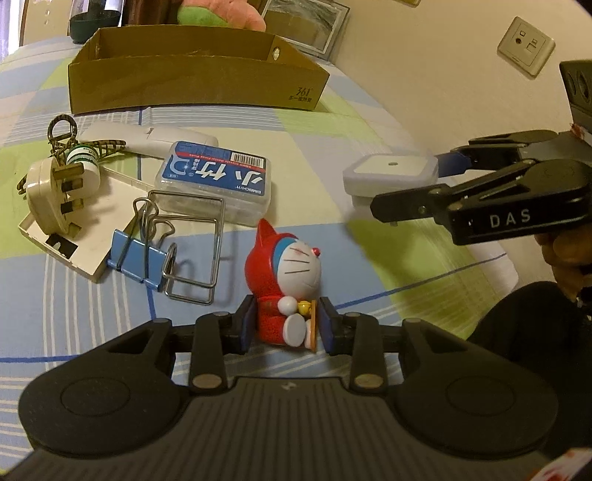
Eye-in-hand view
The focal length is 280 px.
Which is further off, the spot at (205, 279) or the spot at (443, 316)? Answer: the spot at (443, 316)
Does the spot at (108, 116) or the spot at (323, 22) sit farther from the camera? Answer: the spot at (323, 22)
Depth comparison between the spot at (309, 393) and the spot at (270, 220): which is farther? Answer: the spot at (270, 220)
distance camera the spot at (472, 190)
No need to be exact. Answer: 5 inches
